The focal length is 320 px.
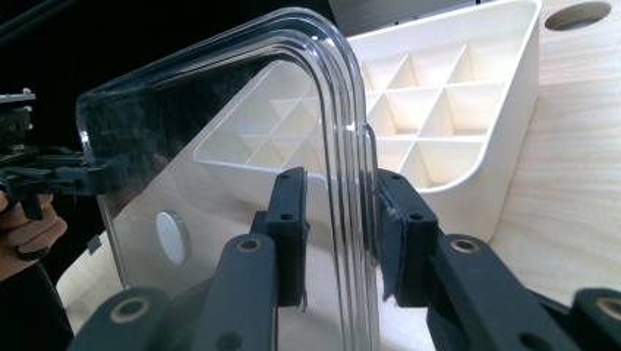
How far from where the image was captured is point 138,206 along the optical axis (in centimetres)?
26.0

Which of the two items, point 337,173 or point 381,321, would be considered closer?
point 337,173

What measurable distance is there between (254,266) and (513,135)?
213 millimetres

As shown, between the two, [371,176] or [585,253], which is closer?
[371,176]

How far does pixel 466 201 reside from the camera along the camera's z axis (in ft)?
0.541

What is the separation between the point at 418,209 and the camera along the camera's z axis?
7.9 centimetres

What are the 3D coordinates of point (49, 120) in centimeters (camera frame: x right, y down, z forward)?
(-85.6, -17.9, 103.6)

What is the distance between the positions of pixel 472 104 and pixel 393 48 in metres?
0.114

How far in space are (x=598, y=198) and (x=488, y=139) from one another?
0.093m

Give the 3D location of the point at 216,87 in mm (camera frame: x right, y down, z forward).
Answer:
(-50, -47, 169)

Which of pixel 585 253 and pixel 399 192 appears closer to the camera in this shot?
pixel 399 192

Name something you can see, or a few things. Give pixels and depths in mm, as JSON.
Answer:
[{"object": "compartment tray", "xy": [441, 110], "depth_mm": 259}]

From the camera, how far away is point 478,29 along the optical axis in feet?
0.889

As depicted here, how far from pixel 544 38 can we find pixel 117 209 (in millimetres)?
437

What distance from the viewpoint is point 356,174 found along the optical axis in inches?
3.69

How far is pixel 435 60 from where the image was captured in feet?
1.020

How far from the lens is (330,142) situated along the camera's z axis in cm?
9.3

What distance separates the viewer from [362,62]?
1.187 ft
